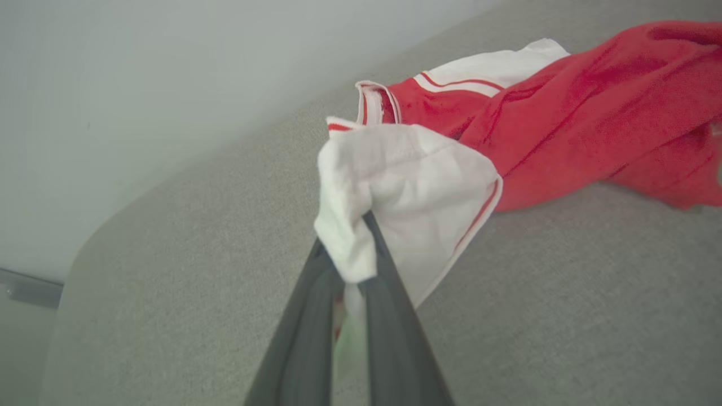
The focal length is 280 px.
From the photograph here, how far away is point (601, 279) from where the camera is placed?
0.17 m

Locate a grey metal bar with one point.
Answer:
(27, 289)

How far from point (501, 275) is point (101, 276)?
404mm

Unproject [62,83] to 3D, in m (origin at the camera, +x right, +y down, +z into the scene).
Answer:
(-0.423, -0.158, 0.371)

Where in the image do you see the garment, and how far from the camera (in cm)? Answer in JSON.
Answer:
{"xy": [591, 107], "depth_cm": 17.7}

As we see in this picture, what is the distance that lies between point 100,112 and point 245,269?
1.322ft

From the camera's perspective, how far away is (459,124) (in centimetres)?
23.6

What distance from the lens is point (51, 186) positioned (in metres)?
0.46

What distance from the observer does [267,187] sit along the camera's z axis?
0.29m

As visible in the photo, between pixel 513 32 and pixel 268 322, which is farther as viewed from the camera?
pixel 513 32

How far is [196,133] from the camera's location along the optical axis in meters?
0.50

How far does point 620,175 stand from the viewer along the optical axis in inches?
7.15

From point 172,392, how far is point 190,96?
42.5 cm

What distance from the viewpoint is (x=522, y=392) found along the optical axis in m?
0.15

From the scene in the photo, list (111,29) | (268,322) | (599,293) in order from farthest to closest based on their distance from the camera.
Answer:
(111,29) → (268,322) → (599,293)

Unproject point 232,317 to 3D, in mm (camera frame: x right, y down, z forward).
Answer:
(-101, 99, 219)

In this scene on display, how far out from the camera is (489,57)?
0.888ft

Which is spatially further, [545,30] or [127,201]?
[127,201]

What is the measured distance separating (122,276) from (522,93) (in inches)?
16.35
